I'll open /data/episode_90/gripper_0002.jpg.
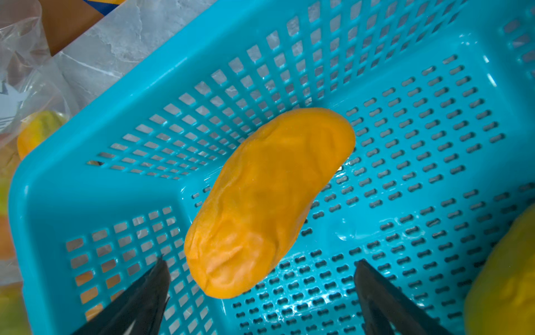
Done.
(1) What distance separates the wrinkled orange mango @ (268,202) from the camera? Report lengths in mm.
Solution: about 119 millimeters
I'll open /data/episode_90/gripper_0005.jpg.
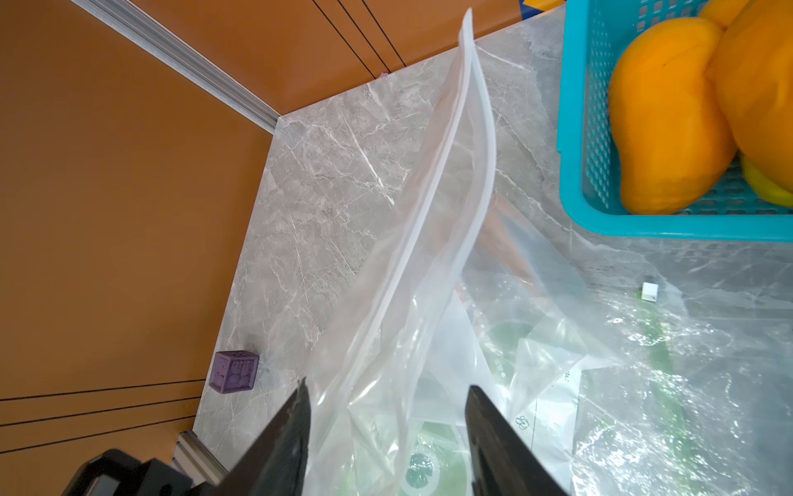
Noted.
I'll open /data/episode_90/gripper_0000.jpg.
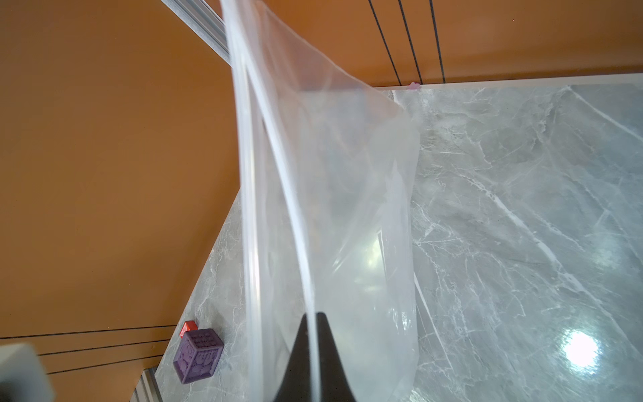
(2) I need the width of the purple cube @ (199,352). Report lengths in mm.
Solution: about 76 millimeters
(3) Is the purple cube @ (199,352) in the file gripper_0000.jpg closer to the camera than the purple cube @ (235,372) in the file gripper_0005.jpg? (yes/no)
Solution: yes
